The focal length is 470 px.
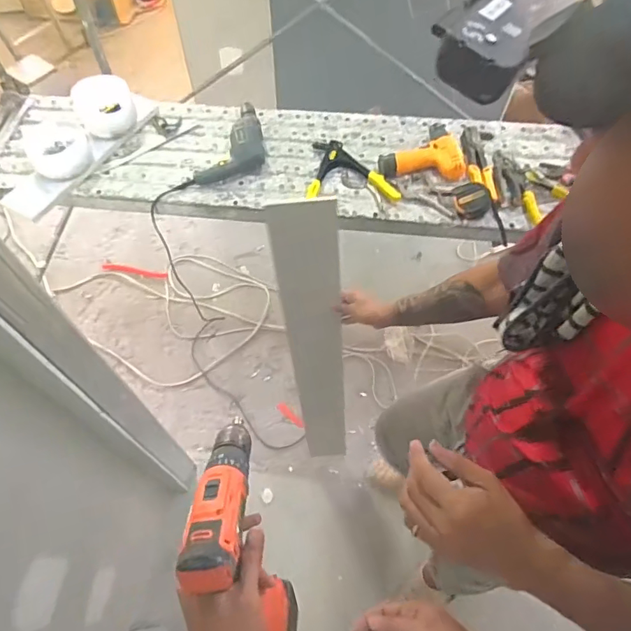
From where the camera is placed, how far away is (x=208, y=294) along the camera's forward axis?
78.92 inches

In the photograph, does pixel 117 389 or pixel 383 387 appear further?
pixel 383 387

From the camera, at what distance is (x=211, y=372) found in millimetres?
1725

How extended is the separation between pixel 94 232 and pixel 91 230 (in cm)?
1.3

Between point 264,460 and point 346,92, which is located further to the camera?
point 346,92

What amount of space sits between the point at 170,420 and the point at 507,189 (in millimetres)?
1293

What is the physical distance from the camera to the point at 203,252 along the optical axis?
203.1cm

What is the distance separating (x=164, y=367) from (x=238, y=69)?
117.4 centimetres

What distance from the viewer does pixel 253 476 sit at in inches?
61.02

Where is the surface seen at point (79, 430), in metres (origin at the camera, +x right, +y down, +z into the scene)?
(-0.498, 0.243, 0.951)

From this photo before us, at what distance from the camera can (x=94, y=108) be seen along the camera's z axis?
119.8 centimetres

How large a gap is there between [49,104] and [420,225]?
41.83 inches

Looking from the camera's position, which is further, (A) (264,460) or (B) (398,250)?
(B) (398,250)

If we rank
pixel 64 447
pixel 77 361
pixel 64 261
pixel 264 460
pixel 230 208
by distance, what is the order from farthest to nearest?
pixel 64 261 → pixel 264 460 → pixel 230 208 → pixel 64 447 → pixel 77 361

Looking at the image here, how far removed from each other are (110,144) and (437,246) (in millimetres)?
1333

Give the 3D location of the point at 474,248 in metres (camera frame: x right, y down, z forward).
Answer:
(0.648, -0.272, 2.001)

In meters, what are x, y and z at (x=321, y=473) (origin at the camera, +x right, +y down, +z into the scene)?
(0.019, 0.546, 1.605)

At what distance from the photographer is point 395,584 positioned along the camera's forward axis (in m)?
1.373

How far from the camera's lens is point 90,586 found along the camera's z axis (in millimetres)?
1079

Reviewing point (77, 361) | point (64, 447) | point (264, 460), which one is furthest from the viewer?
point (264, 460)

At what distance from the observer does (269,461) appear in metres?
1.593

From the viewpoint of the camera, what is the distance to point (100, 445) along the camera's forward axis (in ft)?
3.440

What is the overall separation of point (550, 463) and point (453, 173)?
78.6 cm
